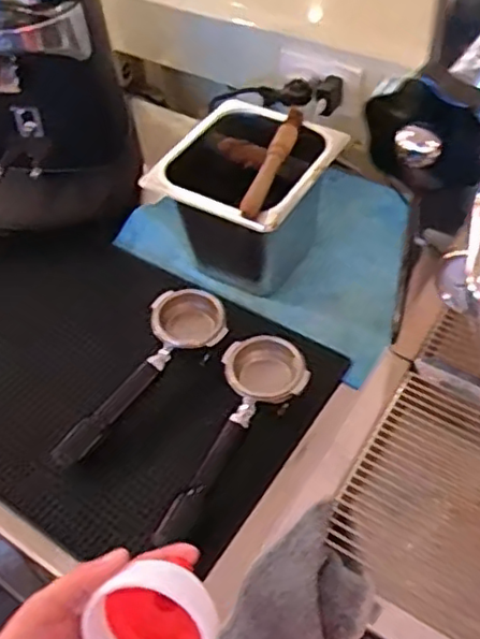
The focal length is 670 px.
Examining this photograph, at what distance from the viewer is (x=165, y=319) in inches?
27.17

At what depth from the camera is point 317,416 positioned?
0.665 meters

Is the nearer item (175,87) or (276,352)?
(276,352)

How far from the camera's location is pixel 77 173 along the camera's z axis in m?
0.845

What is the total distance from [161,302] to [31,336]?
0.227 meters

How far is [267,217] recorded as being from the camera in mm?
630

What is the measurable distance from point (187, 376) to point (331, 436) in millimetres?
154

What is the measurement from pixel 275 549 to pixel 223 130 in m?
0.458

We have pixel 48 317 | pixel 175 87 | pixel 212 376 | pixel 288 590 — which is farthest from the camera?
pixel 175 87

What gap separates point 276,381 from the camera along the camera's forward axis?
0.651 metres

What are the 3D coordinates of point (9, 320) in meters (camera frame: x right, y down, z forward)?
(-0.275, -0.002, 0.823)

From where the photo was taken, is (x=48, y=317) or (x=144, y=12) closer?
(x=48, y=317)

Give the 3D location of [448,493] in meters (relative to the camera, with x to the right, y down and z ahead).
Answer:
(0.156, 0.128, 0.501)

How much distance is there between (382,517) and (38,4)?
0.608 m

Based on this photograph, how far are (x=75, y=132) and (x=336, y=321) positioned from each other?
0.403m

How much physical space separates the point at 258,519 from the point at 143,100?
0.666 metres

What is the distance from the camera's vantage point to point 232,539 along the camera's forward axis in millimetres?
596

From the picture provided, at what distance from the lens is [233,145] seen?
0.728m

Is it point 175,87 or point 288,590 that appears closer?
point 288,590

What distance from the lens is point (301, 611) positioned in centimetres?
42.7

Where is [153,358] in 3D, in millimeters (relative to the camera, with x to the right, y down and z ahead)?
(-83, 35, 660)

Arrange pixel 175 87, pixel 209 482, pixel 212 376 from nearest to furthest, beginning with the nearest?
pixel 209 482 < pixel 212 376 < pixel 175 87

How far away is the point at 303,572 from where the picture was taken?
429 millimetres
